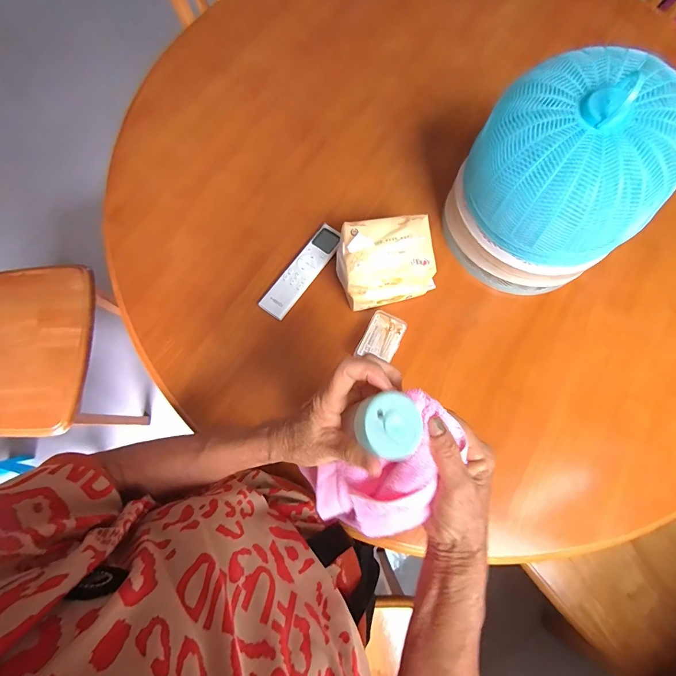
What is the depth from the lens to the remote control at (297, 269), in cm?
55.9
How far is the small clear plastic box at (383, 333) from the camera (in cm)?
52.7
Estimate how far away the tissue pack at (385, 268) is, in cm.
52.0
